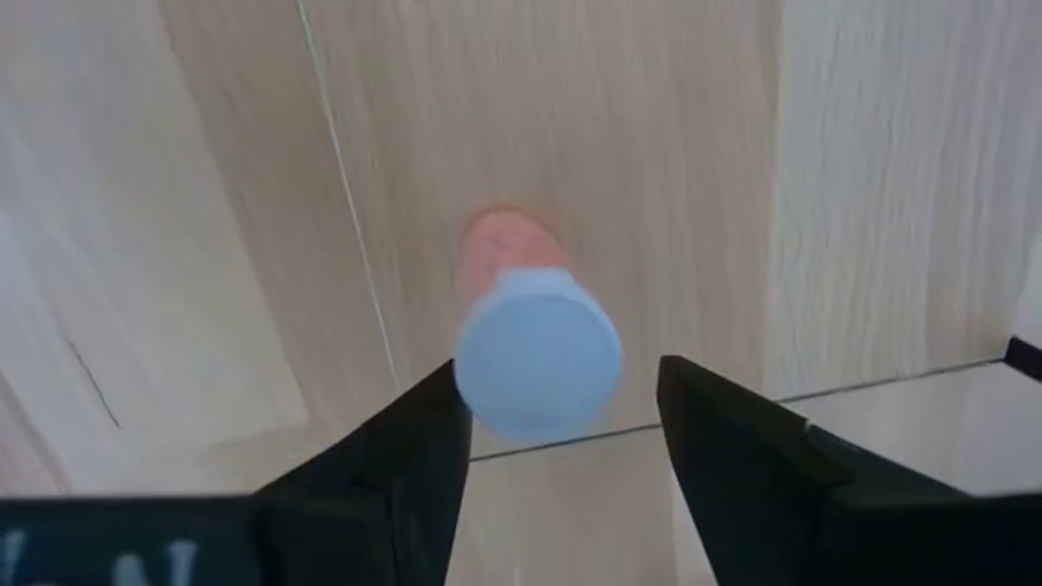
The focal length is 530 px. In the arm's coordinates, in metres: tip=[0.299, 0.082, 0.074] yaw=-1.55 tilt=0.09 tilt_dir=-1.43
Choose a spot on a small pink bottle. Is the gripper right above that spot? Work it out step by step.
Small pink bottle: at (525, 332)
Going straight down, the gripper lands at: (546, 307)
Error right in the picture ≈ -0.012 m
Error up in the picture ≈ 0.021 m, after correcting for the viewing angle (in raw pixels, the point is below the landing spot)
Picture right, in the arm's axes = (cos(yaw), sin(yaw)) = (cos(-1.55), sin(-1.55)) = (0.021, -1.000)
Picture up, in the arm's axes = (-sin(yaw), cos(yaw)) = (1.000, 0.021)
Move = error right · picture right + error up · picture up = -0.012 · (0.021, -1.000) + 0.021 · (1.000, 0.021) = (0.021, 0.012) m
New position = tip + move = (0.299, 0.082) + (0.021, 0.012) = (0.320, 0.094) m
Distance to move = √(0.021² + 0.012²) = 0.024 m
Lined up (within 0.02 m)? 0.024 ≥ 0.02, so no
